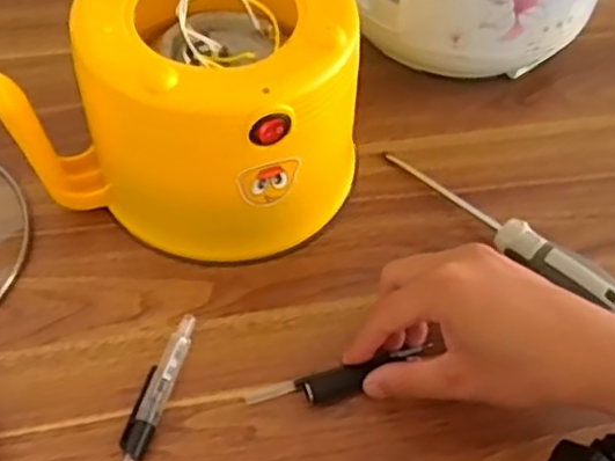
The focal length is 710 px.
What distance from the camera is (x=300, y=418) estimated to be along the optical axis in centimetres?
37.5

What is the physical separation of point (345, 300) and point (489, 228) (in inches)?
4.23

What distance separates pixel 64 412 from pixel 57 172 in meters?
0.140

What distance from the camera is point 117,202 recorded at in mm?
433

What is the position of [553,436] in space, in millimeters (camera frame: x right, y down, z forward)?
(131, 110, 378)

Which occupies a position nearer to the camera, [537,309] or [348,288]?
[537,309]

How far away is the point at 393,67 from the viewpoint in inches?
22.11

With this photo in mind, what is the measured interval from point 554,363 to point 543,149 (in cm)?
24.4

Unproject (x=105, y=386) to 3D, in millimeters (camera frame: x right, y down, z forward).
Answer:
(-108, 84, 381)

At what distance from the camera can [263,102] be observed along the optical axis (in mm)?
350

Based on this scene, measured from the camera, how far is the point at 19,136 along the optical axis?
38.2 centimetres

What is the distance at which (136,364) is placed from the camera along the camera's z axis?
15.34 inches

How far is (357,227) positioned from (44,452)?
22.3 centimetres

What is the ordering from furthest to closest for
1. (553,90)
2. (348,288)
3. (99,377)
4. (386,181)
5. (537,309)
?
(553,90)
(386,181)
(348,288)
(99,377)
(537,309)

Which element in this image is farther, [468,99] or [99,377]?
[468,99]

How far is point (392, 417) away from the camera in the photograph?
1.242ft

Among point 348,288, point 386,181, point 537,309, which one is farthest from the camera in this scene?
point 386,181

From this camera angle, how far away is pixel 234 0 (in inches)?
16.48

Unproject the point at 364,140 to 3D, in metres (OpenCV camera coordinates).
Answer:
(0.040, -0.063, 0.502)

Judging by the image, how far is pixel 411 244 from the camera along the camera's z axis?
0.448 m

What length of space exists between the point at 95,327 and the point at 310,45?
19.5cm

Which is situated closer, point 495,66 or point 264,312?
point 264,312

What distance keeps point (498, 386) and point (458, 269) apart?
57 mm
